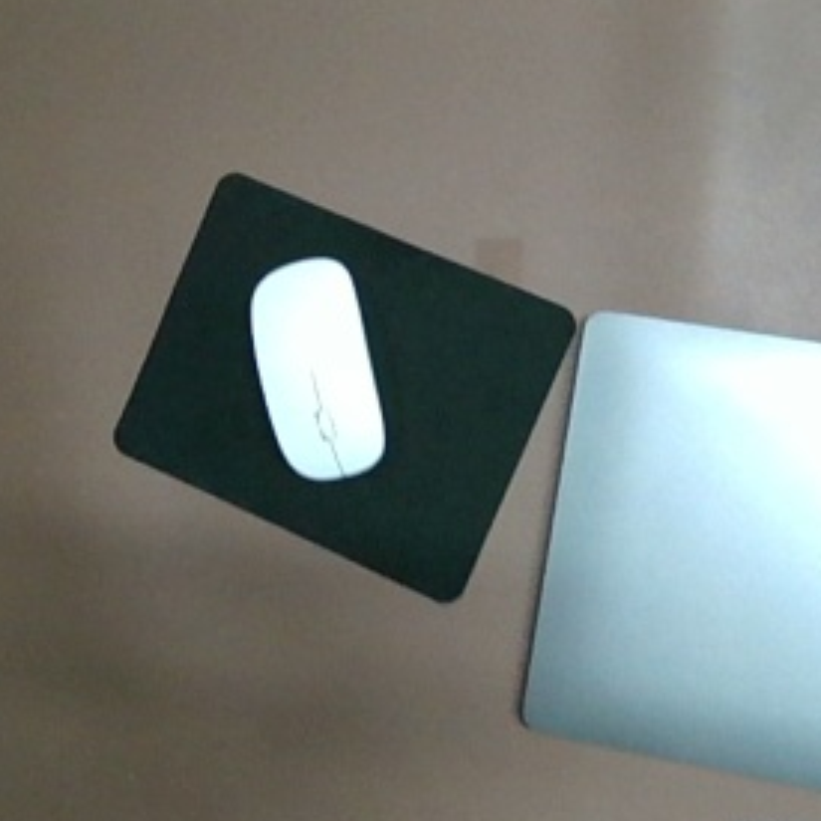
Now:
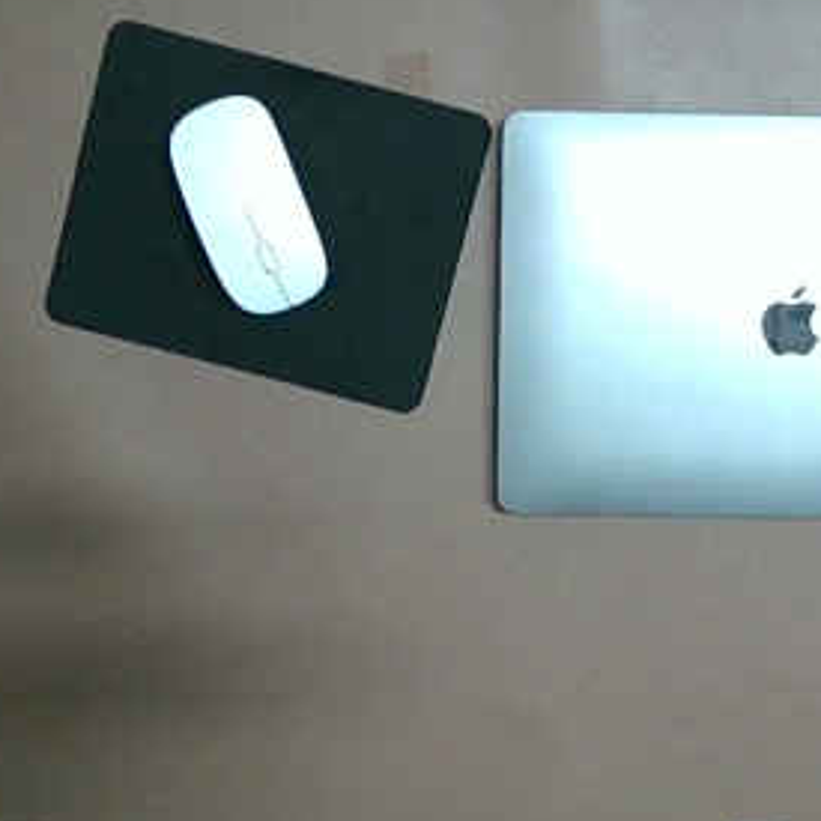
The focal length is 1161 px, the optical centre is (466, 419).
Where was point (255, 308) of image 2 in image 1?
[308, 473]
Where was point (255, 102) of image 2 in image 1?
[341, 267]
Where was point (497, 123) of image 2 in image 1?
[581, 321]
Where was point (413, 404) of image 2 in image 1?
[453, 596]
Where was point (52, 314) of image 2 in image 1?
[118, 445]
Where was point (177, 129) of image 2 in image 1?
[262, 284]
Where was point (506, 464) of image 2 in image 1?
[536, 675]
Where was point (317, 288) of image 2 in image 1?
[373, 462]
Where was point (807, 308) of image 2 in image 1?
out of view
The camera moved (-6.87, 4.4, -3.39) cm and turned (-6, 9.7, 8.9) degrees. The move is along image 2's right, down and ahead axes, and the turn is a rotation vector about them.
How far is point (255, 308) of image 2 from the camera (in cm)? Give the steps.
In image 1: (308, 473)
Lens distortion: small
With the camera's turn undone = (308, 473) rotated by (6, -9.7, -8.9) degrees = (103, 392)
Parallax in x = 103 - 255 = -152 px
Pixels from centre = 103 - 466 = -363 px
Depth = (focal length × move right - pixels from centre × move ahead) / parallax = (1161 × (-6.87) - (-363) × (-3.39)) / (-152) = (-7976.07 - 1230.57) / (-152) = -9206.64 / (-152) = 60.6 cm
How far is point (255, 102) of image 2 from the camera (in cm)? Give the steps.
In image 1: (341, 267)
Lens distortion: small
With the camera's turn undone = (341, 267) rotated by (6, -9.7, -8.9) degrees = (99, 172)
Parallax in x = 99 - 255 = -156 px
Pixels from centre = 99 - 466 = -367 px
Depth = (focal length × move right - pixels from centre × move ahead) / parallax = (1161 × (-6.87) - (-367) × (-3.39)) / (-156) = (-7976.07 - 1244.13) / (-156) = -9220.2 / (-156) = 59.1 cm
